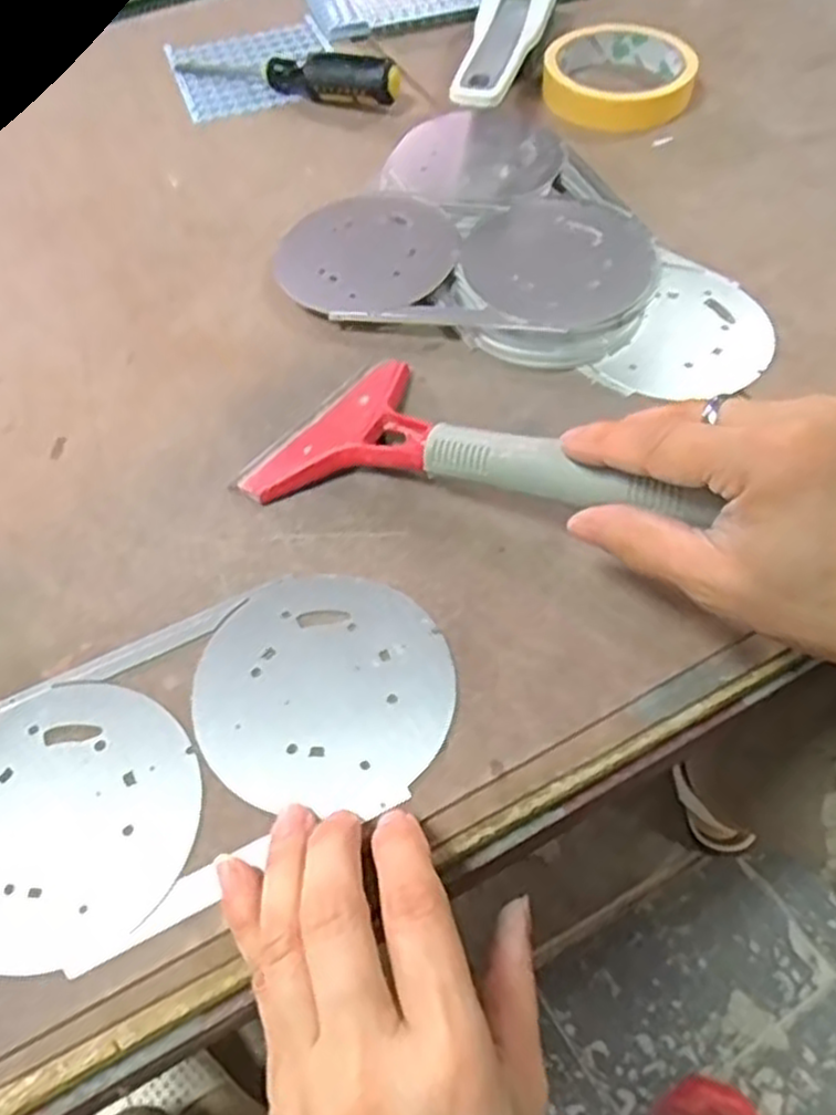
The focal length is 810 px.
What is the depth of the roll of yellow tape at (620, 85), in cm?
50.3
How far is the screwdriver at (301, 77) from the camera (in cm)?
52.2
